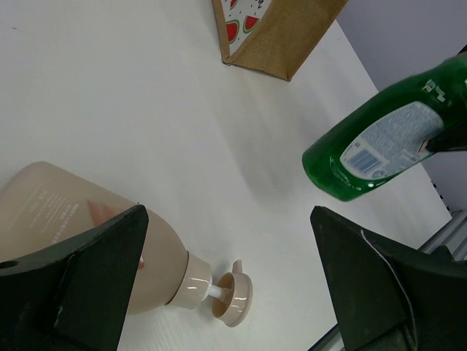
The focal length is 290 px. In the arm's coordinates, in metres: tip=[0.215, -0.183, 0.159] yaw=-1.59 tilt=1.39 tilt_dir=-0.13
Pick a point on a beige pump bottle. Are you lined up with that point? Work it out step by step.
Beige pump bottle: pixel (49, 205)
Where the gripper would land, going straight down: (169, 254)
Offset right in the image ≈ -0.089 m
Offset up in the image ≈ 0.020 m
Image right, in the arm's axes = (cos(yaw), sin(yaw)) = (cos(-1.59), sin(-1.59)) = (-0.019, -1.000)
Image up, in the arm's axes = (-sin(yaw), cos(yaw)) = (1.000, -0.019)
Move = offset right * image right + offset up * image up = -0.089 * (-0.019, -1.000) + 0.020 * (1.000, -0.019) = (0.022, 0.089) m
Target = tip + move = (0.215, -0.183) + (0.022, 0.089) = (0.237, -0.094) m
Length of the move = sqrt(0.022^2 + 0.089^2) = 0.092 m
Lined up (within 0.02 m)? 0.092 >= 0.02, so no
